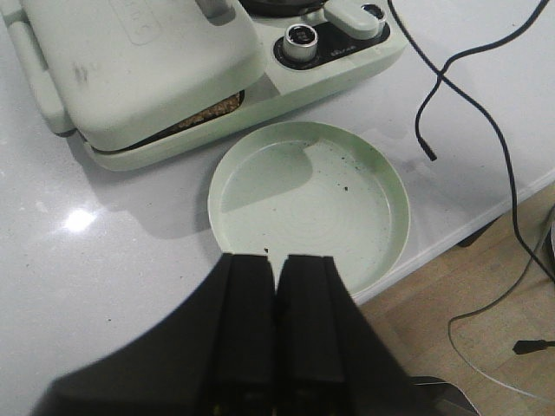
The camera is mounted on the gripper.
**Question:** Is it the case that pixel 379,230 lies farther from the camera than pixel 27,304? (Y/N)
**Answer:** Y

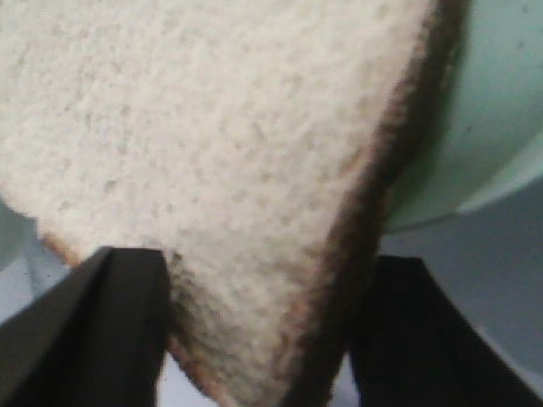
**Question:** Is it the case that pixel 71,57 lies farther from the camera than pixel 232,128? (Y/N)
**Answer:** Y

